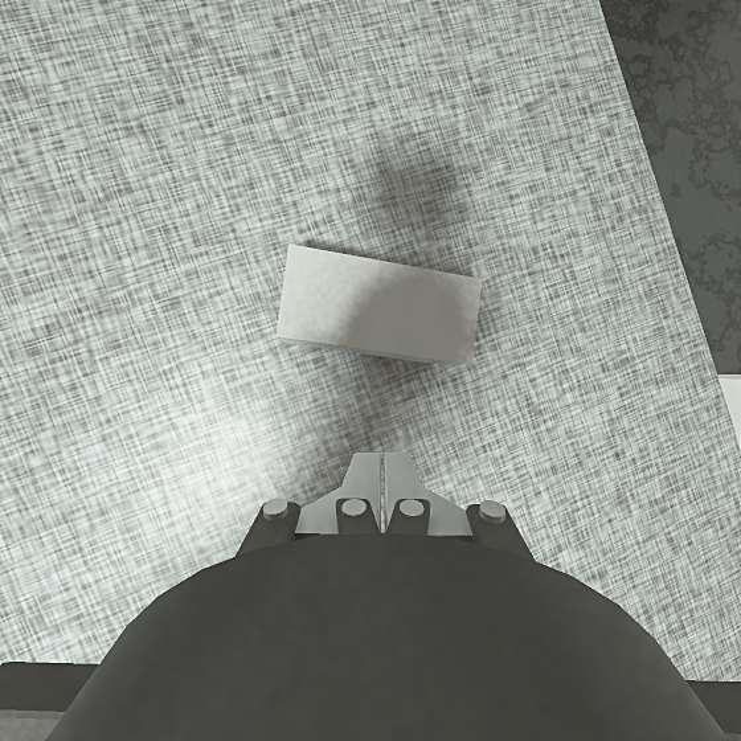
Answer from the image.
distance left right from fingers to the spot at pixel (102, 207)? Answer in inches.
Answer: 6.8 in left
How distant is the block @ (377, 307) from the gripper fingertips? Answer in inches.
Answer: 4.7 in
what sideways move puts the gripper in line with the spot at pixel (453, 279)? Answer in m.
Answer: 0.041 m right
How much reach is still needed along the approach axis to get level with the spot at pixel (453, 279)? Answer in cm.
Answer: 12.8 cm
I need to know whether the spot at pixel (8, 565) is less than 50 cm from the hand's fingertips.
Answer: Yes
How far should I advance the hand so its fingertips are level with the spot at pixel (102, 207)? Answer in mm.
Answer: 144 mm
